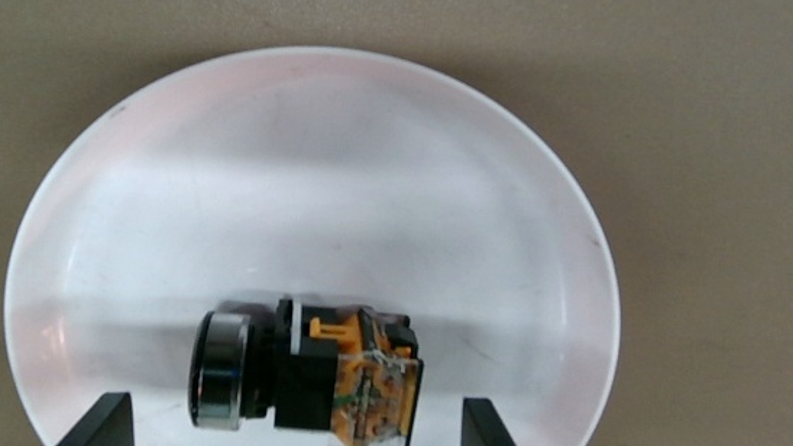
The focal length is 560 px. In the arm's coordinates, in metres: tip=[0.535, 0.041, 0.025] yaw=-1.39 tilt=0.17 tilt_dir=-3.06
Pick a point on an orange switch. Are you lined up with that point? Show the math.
Orange switch: pixel (307, 381)
Where the gripper would land: (302, 410)
Gap right in the picture ≈ 0.002 m
Gap up in the picture ≈ 0.011 m
Picture right, in the arm's axes = (cos(yaw), sin(yaw)) = (cos(-1.39), sin(-1.39)) = (0.180, -0.984)
Picture up, in the arm's axes = (-sin(yaw), cos(yaw)) = (0.984, 0.180)
Move = gap right × picture right + gap up × picture up = 0.002 × (0.180, -0.984) + 0.011 × (0.984, 0.180) = (0.011, 0.000) m
Target = tip + move = (0.535, 0.041) + (0.011, 0.000) = (0.546, 0.041) m
Distance to move = √(0.011² + 0.000²) = 0.011 m
Lined up (within 0.02 m)? 0.011 < 0.02, so yes
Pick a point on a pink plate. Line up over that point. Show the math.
Pink plate: pixel (307, 190)
Where the gripper would land: (302, 410)
Gap right in the picture ≈ 0.002 m
Gap up in the picture ≈ 0.060 m
Picture right, in the arm's axes = (cos(yaw), sin(yaw)) = (cos(-1.39), sin(-1.39)) = (0.180, -0.984)
Picture up, in the arm's axes = (-sin(yaw), cos(yaw)) = (0.984, 0.180)
Move = gap right × picture right + gap up × picture up = 0.002 × (0.180, -0.984) + 0.060 × (0.984, 0.180) = (0.059, 0.009) m
Target = tip + move = (0.535, 0.041) + (0.059, 0.009) = (0.594, 0.050) m
Distance to move = √(0.059² + 0.009²) = 0.060 m
Lined up to begin with (within 0.02 m)? 0.060 ≥ 0.02, so no
